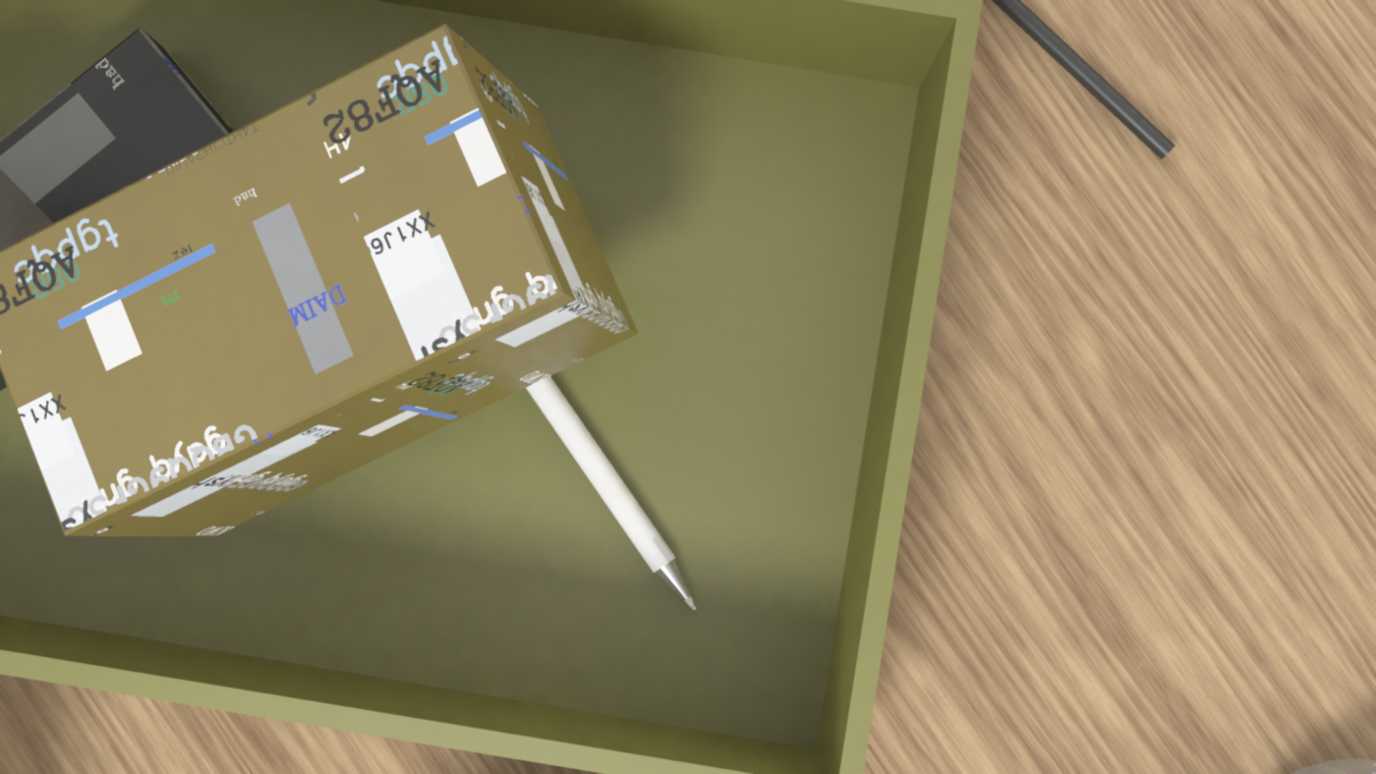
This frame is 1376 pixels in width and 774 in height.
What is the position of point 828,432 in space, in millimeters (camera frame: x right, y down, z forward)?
(39, 13, 512)

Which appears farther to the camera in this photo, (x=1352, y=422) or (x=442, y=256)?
(x=1352, y=422)

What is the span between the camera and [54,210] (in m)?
0.489

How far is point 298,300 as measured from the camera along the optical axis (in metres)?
0.396

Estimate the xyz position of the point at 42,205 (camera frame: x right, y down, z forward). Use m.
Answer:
(-0.173, -0.049, 0.489)

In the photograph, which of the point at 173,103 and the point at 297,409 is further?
the point at 173,103

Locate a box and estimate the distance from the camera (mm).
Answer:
(302, 298), 396 mm

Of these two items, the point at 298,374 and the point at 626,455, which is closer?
the point at 298,374

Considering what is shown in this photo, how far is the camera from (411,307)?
391 millimetres

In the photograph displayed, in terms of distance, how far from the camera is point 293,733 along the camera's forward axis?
1.669 ft

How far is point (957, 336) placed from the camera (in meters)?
0.517

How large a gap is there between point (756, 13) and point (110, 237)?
17.2cm

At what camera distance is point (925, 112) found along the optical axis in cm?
48.8

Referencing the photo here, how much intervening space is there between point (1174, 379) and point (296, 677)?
0.255 m

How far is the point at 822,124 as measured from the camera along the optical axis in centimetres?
51.8

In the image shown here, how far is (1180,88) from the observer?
0.522 metres

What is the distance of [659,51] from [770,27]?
0.158ft

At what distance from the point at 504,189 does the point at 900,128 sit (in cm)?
16.5
